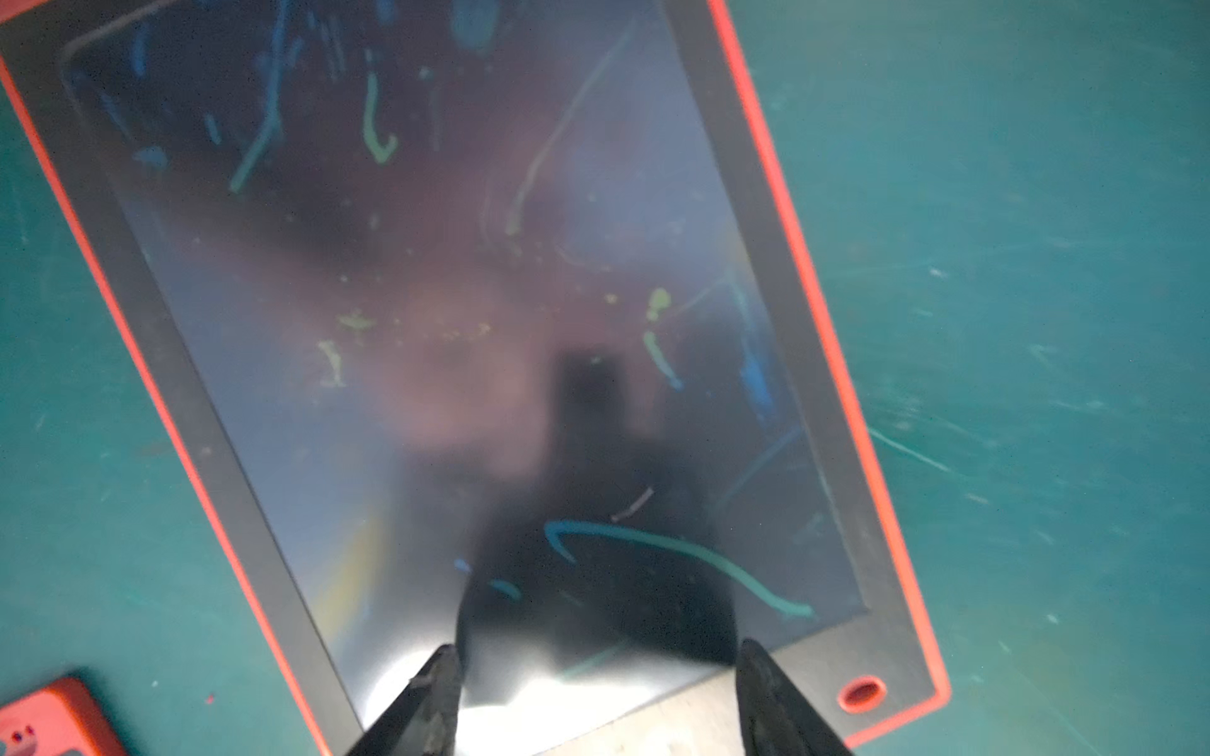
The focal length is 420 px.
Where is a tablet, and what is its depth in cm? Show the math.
Location: (438, 234)
Endpoints: (183, 462), (807, 255)
Size in the image = sqrt((807 - 183)**2 + (462 - 255)**2) = 657 px
Actual size ~ 15.1 cm
Distance from the camera = focal length * actual size / size in the image = 420 * 15.1 / 657 = 9.7 cm
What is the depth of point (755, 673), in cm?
8.2
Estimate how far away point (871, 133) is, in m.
0.094
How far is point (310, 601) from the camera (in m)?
0.102
